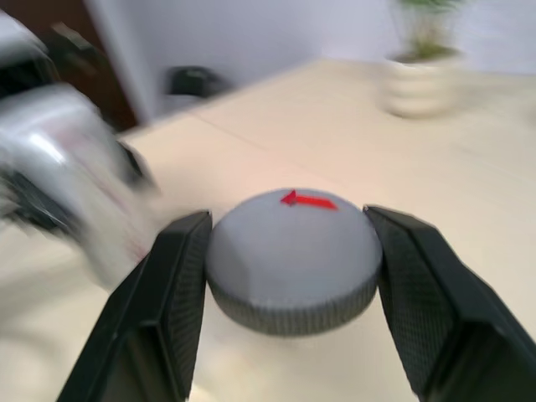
width of the grey lid = 4.5cm.
viewer distance to the grey lid = 8.4cm.
